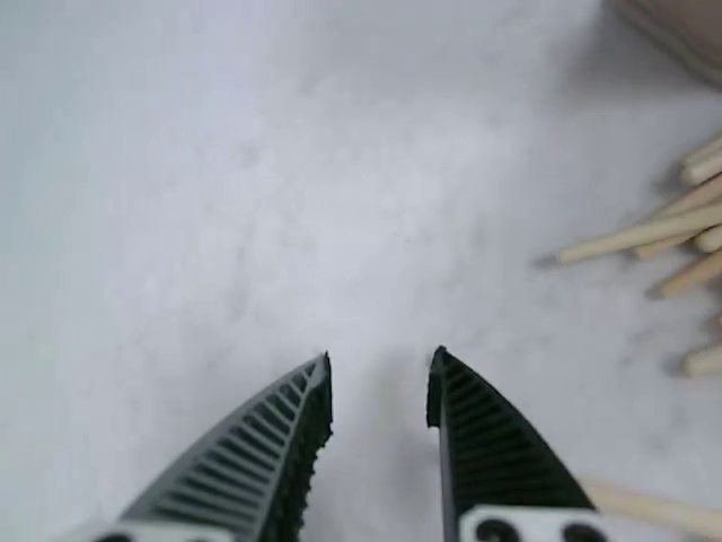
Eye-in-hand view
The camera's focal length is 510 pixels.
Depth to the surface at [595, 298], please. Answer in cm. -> The camera is 13.7 centimeters from the surface at [595, 298].
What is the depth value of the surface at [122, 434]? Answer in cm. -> Roughly 18.9 centimeters.
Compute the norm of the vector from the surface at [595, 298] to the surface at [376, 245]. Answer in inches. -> The distance is about 2.6 inches.
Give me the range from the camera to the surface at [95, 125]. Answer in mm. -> The depth is 248 millimeters.
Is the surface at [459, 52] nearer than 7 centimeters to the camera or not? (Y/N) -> N
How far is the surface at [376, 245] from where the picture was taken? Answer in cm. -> Maybe 16.7 centimeters.
